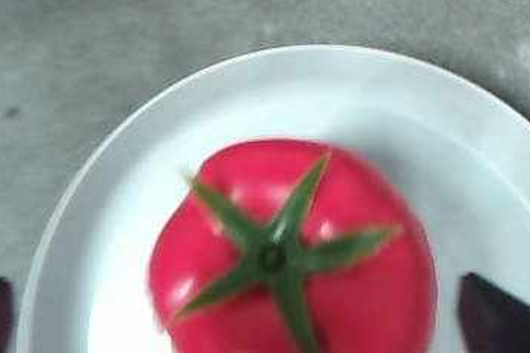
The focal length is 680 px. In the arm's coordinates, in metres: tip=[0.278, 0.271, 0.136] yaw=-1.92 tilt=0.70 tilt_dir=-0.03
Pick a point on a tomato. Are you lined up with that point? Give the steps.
Tomato: pixel (292, 285)
Spot straight below the gripper: (278, 306)
Error right in the picture ≈ 0.004 m
Error up in the picture ≈ 0.005 m
Picture right, in the arm's axes = (cos(yaw), sin(yaw)) = (cos(-1.92), sin(-1.92)) = (-0.342, -0.940)
Picture up, in the arm's axes = (-sin(yaw), cos(yaw)) = (0.940, -0.342)
Move = error right × picture right + error up × picture up = 0.004 × (-0.342, -0.940) + 0.005 × (0.940, -0.342) = (0.003, -0.005) m
Target = tip + move = (0.278, 0.271) + (0.003, -0.005) = (0.281, 0.266) m
Distance to move = √(0.003² + (-0.005)²) = 0.006 m
Lined up (within 0.02 m)? 0.006 < 0.02, so yes
